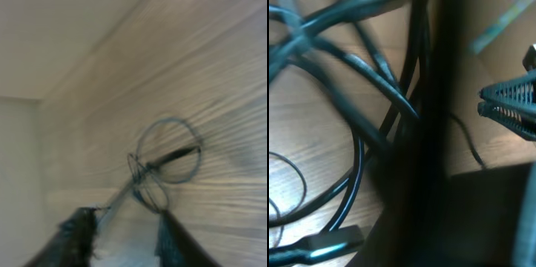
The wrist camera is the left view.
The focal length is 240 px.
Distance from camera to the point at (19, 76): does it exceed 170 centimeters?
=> No.
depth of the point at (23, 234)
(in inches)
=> 36.0 inches.
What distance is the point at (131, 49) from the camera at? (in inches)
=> 20.8 inches.
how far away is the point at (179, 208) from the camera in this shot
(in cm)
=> 43.5 centimeters.
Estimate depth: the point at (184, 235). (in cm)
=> 7.0 centimeters.
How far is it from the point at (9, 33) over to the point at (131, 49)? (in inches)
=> 11.1 inches.
